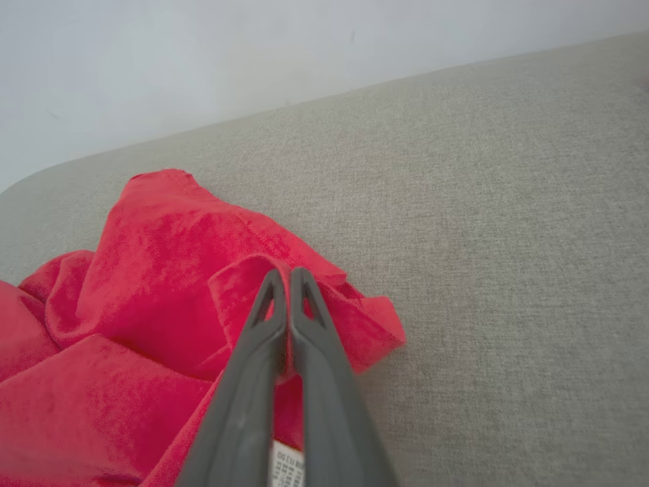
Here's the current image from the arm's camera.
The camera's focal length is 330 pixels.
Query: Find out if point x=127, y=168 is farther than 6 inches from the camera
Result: Yes.
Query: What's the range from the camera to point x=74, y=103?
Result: The camera is 0.498 meters from point x=74, y=103.
